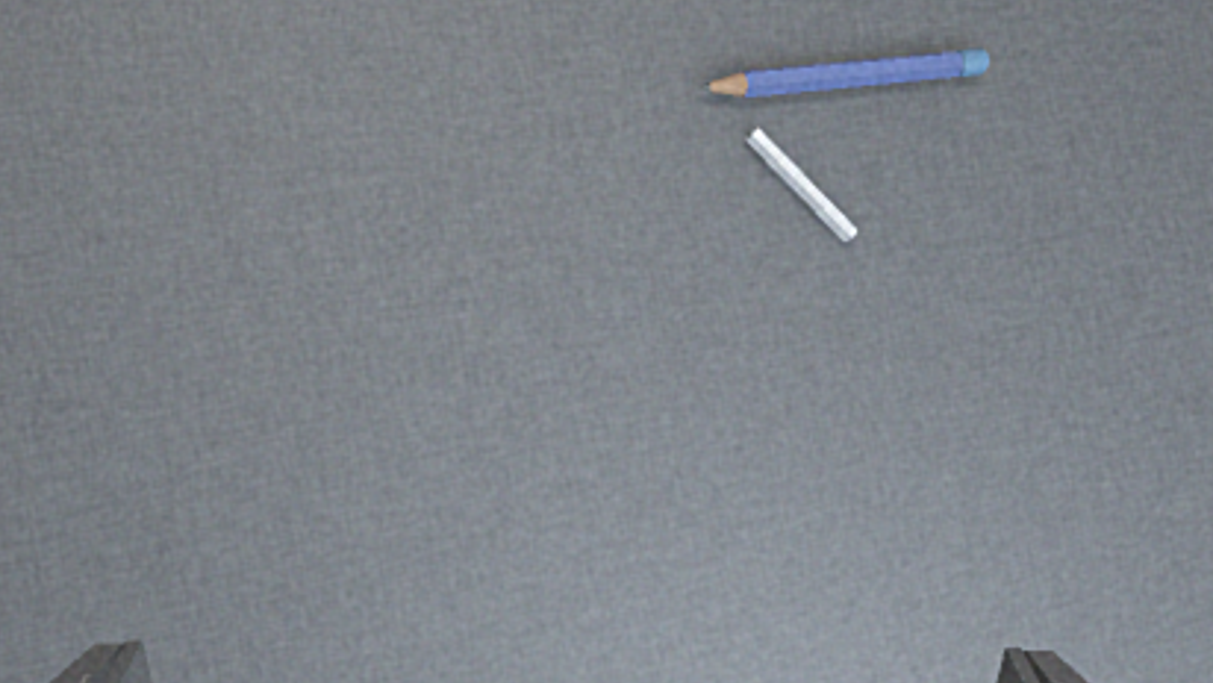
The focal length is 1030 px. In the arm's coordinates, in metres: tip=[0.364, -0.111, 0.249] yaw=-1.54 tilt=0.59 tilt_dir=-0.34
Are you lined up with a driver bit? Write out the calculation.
Driver bit: at (802, 186)
Going straight down, the gripper lands at: (411, 522)
Error right in the picture ≈ 0.136 m
Error up in the picture ≈ 0.119 m
Picture right, in the arm's axes = (cos(yaw), sin(yaw)) = (cos(-1.54), sin(-1.54)) = (0.031, -1.000)
Picture up, in the arm's axes = (-sin(yaw), cos(yaw)) = (1.000, 0.031)
Move = error right · picture right + error up · picture up = 0.136 · (0.031, -1.000) + 0.119 · (1.000, 0.031) = (0.123, -0.132) m
New position = tip + move = (0.364, -0.111) + (0.123, -0.132) = (0.487, -0.243) m
Length of the move = √(0.123² + (-0.132)²) = 0.180 m
Lined up (within 0.02 m)? 0.180 ≥ 0.02, so no
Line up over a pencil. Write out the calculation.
Pencil: at (852, 75)
Going straight down, the gripper lands at: (411, 522)
Error right in the picture ≈ 0.154 m
Error up in the picture ≈ 0.161 m
Picture right, in the arm's axes = (cos(yaw), sin(yaw)) = (cos(-1.54), sin(-1.54)) = (0.031, -1.000)
Picture up, in the arm's axes = (-sin(yaw), cos(yaw)) = (1.000, 0.031)
Move = error right · picture right + error up · picture up = 0.154 · (0.031, -1.000) + 0.161 · (1.000, 0.031) = (0.166, -0.149) m
New position = tip + move = (0.364, -0.111) + (0.166, -0.149) = (0.530, -0.260) m
Length of the move = √(0.166² + (-0.149)²) = 0.223 m
Already lined up (within 0.02 m)? 0.223 ≥ 0.02, so no
